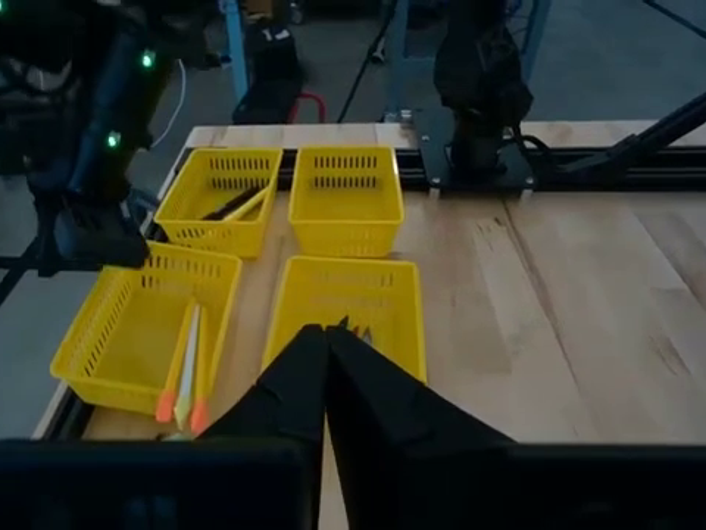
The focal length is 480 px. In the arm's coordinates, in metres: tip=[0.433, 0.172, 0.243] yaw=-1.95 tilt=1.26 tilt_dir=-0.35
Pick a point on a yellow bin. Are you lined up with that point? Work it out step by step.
Yellow bin: at (127, 336)
Going straight down, the gripper lands: below the picture
Gap right in the picture ~ -0.178 m
Gap up in the picture ~ 0.226 m
Picture right, in the arm's axes = (cos(yaw), sin(yaw)) = (cos(-1.95), sin(-1.95)) = (-0.370, -0.929)
Picture up, in the arm's axes = (-sin(yaw), cos(yaw)) = (0.929, -0.370)
Move = gap right * picture right + gap up * picture up = -0.178 * (-0.370, -0.929) + 0.226 * (0.929, -0.370) = (0.276, 0.082) m
Goal = tip + move = (0.433, 0.172) + (0.276, 0.082) = (0.709, 0.254) m
Distance to move = sqrt(0.276**2 + 0.082**2) = 0.288 m
Lined up (within 0.02 m)? 0.288 >= 0.02, so no
